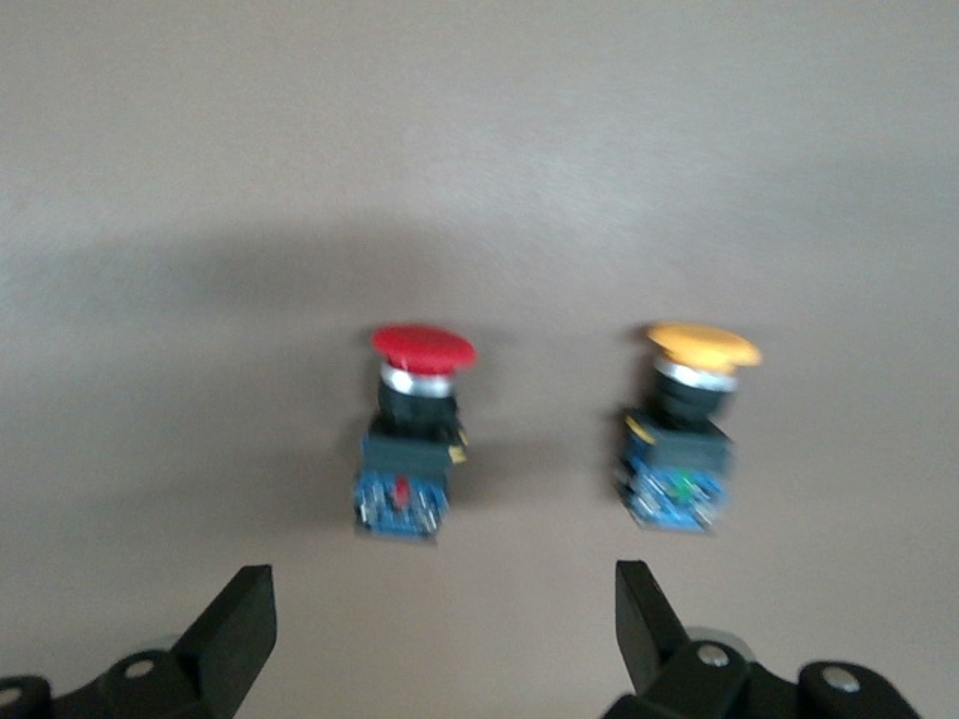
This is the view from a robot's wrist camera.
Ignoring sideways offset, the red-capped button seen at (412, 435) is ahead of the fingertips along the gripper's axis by 6 cm.
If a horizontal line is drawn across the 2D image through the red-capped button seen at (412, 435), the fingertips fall below it.
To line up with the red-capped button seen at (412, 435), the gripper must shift left.
